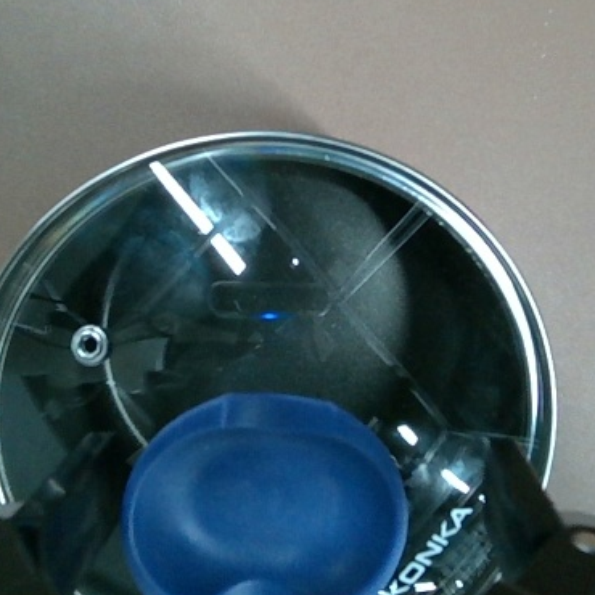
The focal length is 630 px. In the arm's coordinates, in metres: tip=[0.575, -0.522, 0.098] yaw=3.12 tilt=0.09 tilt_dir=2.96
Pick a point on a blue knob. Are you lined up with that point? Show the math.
Blue knob: pixel (266, 505)
Where the gripper would land: (303, 474)
Offset right in the picture ~ -0.009 m
Offset up in the picture ~ 0.006 m (as if seen from straight overhead; perspective puts the point's pixel below the landing spot)
Picture right, in the arm's axes = (cos(yaw), sin(yaw)) = (cos(3.12), sin(3.12)) = (-1.000, 0.022)
Picture up, in the arm's axes = (-sin(yaw), cos(yaw)) = (-0.022, -1.000)
Move = offset right * picture right + offset up * picture up = -0.009 * (-1.000, 0.022) + 0.006 * (-0.022, -1.000) = (0.009, -0.006) m
Target = tip + move = (0.575, -0.522) + (0.009, -0.006) = (0.584, -0.528) m
Distance to move = sqrt(0.009**2 + (-0.006)**2) = 0.011 m
Lined up (within 0.02 m)? 0.011 < 0.02, so yes
